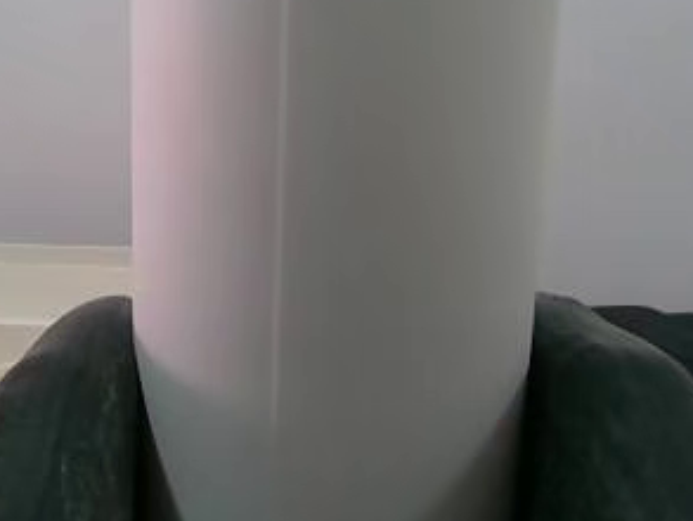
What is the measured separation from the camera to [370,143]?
0.068m

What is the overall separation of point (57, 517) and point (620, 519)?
37 mm

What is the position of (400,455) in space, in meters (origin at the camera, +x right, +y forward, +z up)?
(0.004, 0.073, -0.015)

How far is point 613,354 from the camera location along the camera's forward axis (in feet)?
0.248

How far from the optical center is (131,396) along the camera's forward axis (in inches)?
3.03

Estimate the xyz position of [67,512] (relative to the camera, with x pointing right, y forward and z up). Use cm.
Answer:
(-1.8, 6.1, -1.7)

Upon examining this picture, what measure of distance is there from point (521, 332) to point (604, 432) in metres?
0.011

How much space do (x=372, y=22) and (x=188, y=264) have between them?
23mm

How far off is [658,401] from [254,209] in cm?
3.2

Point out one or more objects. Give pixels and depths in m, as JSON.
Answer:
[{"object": "table leg", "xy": [339, 247], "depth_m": 0.069}]

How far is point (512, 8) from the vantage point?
70 millimetres

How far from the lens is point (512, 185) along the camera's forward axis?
73mm

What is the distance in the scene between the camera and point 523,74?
0.072 metres

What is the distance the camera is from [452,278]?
0.072 meters

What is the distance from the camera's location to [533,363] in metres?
0.080
